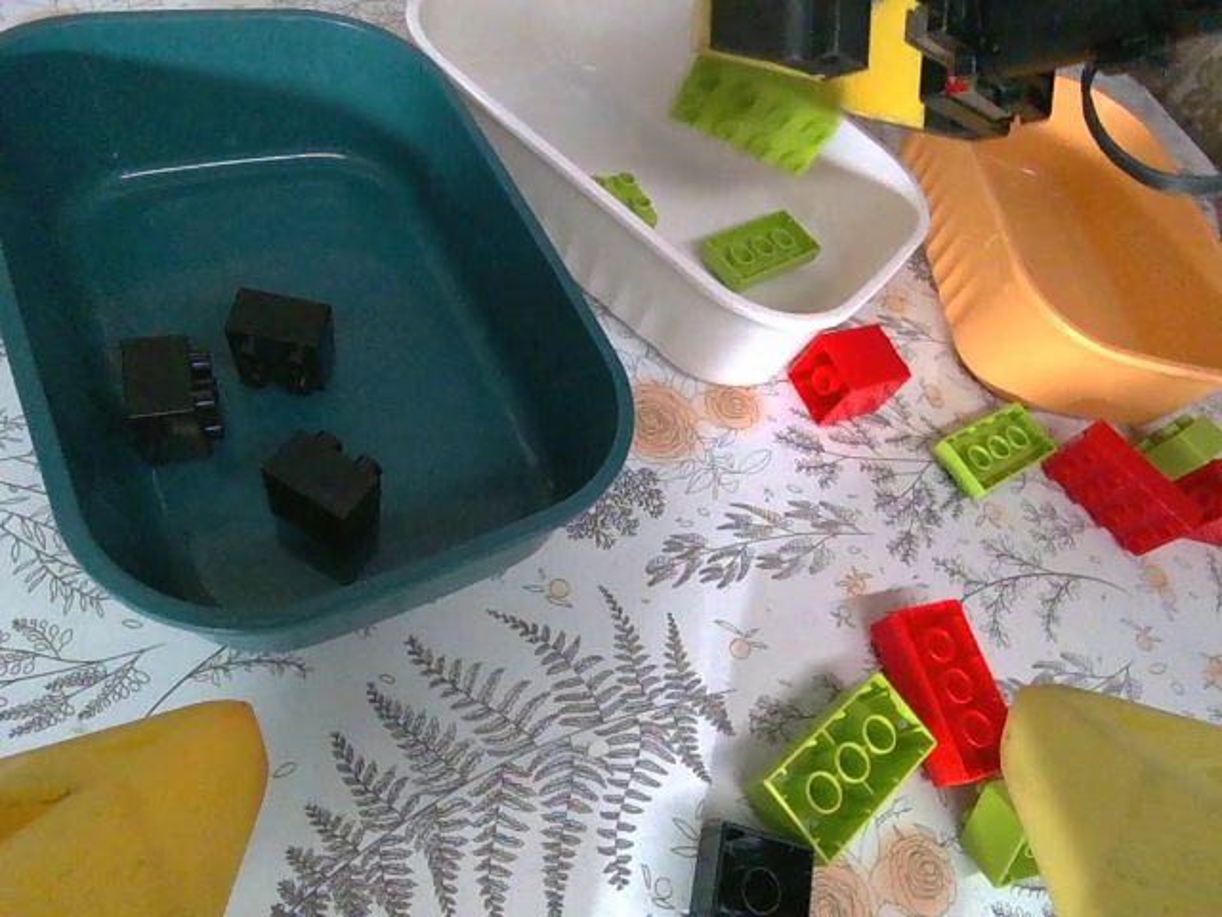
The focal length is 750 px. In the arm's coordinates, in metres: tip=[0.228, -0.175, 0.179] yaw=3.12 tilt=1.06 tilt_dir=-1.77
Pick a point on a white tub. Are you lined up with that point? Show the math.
White tub: at (669, 318)
Going straight down, the gripper lands at: (469, 855)
Offset right in the image: about 0.060 m
Offset up in the image: about 0.201 m
Image right, in the arm's axes = (cos(yaw), sin(yaw)) = (cos(3.12), sin(3.12)) = (-1.000, 0.022)
Image up, in the arm's axes = (-sin(yaw), cos(yaw)) = (-0.022, -1.000)
Move = offset right * image right + offset up * image up = 0.060 * (-1.000, 0.022) + 0.201 * (-0.022, -1.000) = (-0.064, -0.200) m
Goal = tip + move = (0.228, -0.175) + (-0.064, -0.200) = (0.164, -0.375) m
Distance to move = sqrt((-0.064)^2 + (-0.200)^2) = 0.210 m
Lined up (within 0.02 m)? 0.210 >= 0.02, so no
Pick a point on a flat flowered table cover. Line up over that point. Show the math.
Flat flowered table cover: at (573, 631)
Going straight down, the gripper lands at: (469, 855)
Offset right in the image: about 0.030 m
Offset up in the image: about 0.074 m
Image right, in the arm's axes = (cos(yaw), sin(yaw)) = (cos(3.12), sin(3.12)) = (-1.000, 0.022)
Image up, in the arm's axes = (-sin(yaw), cos(yaw)) = (-0.022, -1.000)
Move = offset right * image right + offset up * image up = 0.030 * (-1.000, 0.022) + 0.074 * (-0.022, -1.000) = (-0.032, -0.073) m
Goal = tip + move = (0.228, -0.175) + (-0.032, -0.073) = (0.196, -0.248) m
Distance to move = sqrt((-0.032)^2 + (-0.073)^2) = 0.080 m
Lined up before the move (within 0.02 m)? 0.080 >= 0.02, so no
